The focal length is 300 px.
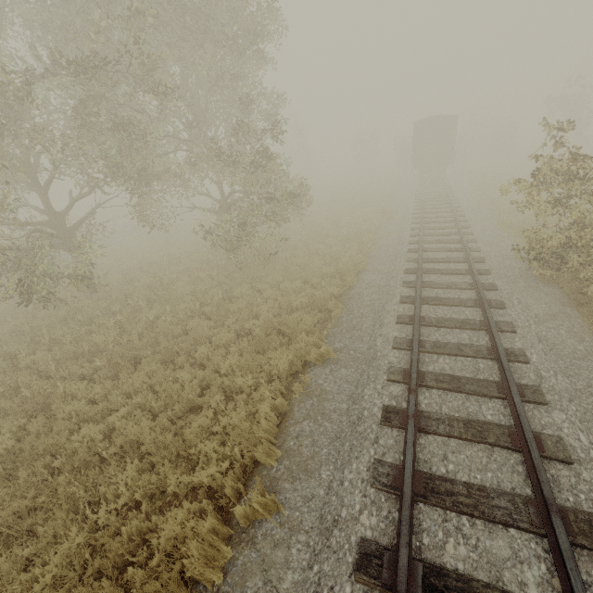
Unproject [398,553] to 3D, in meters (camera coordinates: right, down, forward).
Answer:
(1.10, 2.77, 3.19)

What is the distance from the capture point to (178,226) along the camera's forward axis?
80.9 feet

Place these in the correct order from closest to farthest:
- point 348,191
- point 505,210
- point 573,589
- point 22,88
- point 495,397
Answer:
1. point 573,589
2. point 495,397
3. point 22,88
4. point 505,210
5. point 348,191

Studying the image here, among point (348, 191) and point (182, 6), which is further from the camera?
point (348, 191)

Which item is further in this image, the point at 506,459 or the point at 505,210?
the point at 505,210

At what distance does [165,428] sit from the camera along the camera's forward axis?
6.22 metres

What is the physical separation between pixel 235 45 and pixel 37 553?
14692 millimetres

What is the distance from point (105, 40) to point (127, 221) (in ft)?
90.0

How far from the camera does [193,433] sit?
17.7 ft

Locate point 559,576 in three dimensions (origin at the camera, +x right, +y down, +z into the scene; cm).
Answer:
(264, 282, 298)

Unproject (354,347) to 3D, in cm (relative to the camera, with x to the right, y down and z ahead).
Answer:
(138, 122, 704)

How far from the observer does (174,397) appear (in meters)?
6.48

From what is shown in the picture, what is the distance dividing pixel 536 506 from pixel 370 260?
9.31 meters

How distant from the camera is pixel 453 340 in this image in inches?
258

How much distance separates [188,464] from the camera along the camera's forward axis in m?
5.52

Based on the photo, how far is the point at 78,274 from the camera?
9.54 metres

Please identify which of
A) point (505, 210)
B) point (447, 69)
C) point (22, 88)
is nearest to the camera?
point (22, 88)

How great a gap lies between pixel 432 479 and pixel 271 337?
192 inches

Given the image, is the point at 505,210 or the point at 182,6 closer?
the point at 182,6

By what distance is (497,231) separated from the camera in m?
13.0

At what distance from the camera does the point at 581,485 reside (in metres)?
3.73

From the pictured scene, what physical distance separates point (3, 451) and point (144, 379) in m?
2.73
